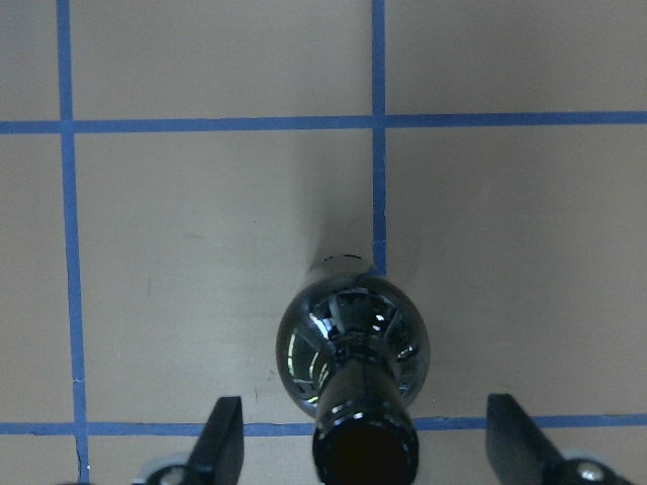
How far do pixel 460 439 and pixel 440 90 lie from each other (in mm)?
277

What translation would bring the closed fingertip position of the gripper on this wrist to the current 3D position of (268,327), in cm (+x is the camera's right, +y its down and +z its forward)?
(-5.9, 1.0, 21.0)

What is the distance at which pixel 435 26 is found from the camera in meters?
0.355

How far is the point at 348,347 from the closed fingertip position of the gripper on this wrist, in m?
0.029

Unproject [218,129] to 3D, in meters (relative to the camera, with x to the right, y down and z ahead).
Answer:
(-0.084, -0.086, 0.360)

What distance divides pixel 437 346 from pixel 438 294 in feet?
0.136

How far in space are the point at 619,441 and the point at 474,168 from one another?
0.826 ft

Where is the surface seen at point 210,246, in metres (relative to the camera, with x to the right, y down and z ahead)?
(-0.092, 0.003, 0.366)

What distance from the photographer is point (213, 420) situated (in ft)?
0.438

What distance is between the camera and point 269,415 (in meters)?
0.375

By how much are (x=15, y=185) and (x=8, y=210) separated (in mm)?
21

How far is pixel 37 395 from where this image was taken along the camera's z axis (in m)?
0.373

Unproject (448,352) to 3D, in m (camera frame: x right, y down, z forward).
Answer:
(0.096, 0.088, 0.372)

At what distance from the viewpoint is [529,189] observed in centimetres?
36.4

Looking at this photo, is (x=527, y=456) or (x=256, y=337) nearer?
(x=527, y=456)

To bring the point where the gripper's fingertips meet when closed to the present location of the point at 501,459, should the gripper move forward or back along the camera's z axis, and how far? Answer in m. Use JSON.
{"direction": "back", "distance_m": 0.025}

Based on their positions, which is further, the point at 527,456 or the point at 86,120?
the point at 86,120

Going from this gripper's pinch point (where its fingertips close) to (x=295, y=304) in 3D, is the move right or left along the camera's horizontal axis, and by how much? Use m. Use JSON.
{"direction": "left", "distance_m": 0.027}

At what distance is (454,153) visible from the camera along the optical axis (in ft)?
1.188

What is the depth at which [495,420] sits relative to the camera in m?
0.140

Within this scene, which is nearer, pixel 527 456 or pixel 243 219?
pixel 527 456

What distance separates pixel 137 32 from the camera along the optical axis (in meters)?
0.355

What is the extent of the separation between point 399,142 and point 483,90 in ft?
0.248

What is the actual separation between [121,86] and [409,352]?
0.977ft

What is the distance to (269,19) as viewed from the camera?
354mm
